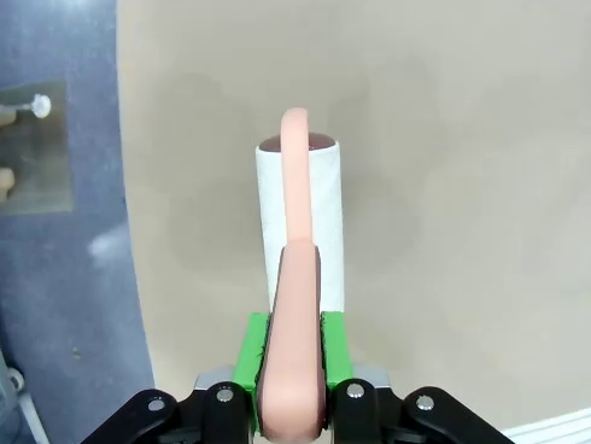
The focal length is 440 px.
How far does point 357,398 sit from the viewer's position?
4.16 inches

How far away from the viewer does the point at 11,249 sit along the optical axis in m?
1.203

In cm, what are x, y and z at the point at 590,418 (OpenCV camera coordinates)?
(47.7, 31.5, 54.4)

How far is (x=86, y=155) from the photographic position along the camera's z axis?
115.4cm

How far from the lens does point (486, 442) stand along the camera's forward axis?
0.288ft

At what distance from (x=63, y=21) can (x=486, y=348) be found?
131.6cm

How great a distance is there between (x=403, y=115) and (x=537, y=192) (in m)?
0.125

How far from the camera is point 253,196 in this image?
0.298 metres

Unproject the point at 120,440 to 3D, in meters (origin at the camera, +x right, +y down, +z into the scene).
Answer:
(-0.041, 0.052, 0.089)

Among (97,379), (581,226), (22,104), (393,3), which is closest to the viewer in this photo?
(393,3)

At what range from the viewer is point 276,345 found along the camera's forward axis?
128 mm

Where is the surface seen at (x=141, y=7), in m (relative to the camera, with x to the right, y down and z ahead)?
(-0.106, -0.148, 0.266)

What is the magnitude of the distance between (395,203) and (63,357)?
1.387 metres

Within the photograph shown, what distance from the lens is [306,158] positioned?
7.37 inches

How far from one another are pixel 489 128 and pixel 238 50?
0.185 m

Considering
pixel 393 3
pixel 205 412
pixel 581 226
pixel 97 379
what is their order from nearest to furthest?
pixel 205 412
pixel 393 3
pixel 581 226
pixel 97 379

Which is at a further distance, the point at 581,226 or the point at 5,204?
the point at 5,204

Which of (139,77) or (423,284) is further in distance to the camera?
(423,284)

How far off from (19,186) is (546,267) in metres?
1.358

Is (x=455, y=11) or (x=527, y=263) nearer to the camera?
(x=455, y=11)

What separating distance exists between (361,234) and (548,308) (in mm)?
183

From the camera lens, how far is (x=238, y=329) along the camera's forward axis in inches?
12.60

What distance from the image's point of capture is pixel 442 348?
33.0 centimetres
